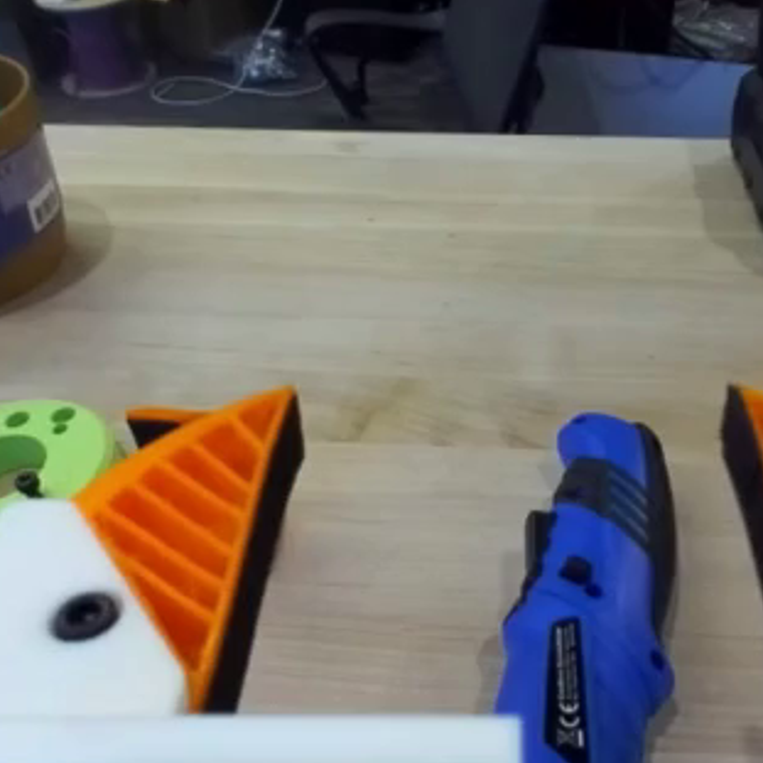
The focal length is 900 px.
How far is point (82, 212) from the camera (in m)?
0.557
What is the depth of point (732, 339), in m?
0.459
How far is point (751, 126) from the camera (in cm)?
54.4
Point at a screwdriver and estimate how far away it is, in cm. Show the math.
Pixel: (590, 597)
Opposite edges: (509, 615), (663, 634)
Apparent size = √((663 - 509)² + (634 - 615)²) = 155 px
Real size ≈ 5.0 cm
Depth = focal length × real size / apparent size = 900 × 5.0 / 155 = 29.0 cm
